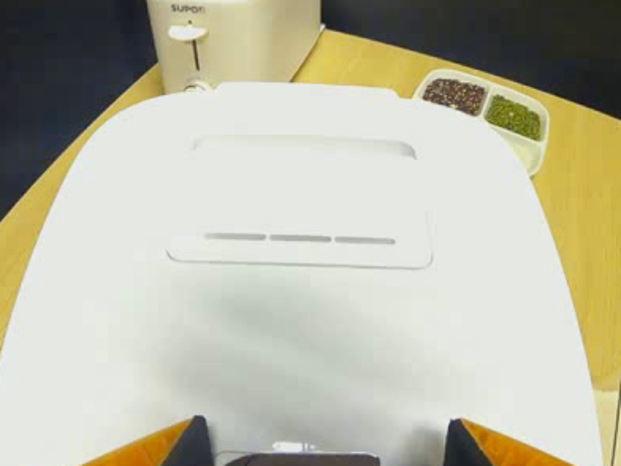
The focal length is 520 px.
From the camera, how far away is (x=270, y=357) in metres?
0.165

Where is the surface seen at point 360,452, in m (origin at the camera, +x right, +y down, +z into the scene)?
(0.015, 0.078, 0.145)

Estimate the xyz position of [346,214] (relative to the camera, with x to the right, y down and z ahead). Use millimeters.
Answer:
(14, -8, 202)

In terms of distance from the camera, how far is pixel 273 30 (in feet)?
1.347

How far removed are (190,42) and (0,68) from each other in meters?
0.435

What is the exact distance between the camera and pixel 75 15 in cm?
66.1

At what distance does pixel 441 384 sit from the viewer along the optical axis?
158 millimetres

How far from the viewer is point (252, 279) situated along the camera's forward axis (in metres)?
0.183

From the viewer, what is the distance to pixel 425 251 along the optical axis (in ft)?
0.626

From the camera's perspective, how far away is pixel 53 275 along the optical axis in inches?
7.07

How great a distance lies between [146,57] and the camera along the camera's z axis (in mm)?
822

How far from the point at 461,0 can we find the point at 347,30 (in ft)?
0.544

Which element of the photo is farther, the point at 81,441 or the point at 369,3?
the point at 369,3

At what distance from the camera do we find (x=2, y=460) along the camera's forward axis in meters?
0.132

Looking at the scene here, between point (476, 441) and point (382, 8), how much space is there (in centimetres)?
63.5

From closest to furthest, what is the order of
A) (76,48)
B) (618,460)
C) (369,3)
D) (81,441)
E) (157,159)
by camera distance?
(81,441) → (157,159) → (618,460) → (369,3) → (76,48)

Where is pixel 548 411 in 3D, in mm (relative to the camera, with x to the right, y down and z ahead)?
(80, 70, 149)

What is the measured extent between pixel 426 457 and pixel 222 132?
0.577 ft

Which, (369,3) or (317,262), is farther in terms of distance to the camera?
(369,3)

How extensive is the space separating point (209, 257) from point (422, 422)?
10.2cm

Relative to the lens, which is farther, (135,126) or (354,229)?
(135,126)

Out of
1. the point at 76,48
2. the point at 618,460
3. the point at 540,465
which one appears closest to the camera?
the point at 540,465

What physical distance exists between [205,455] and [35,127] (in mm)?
785
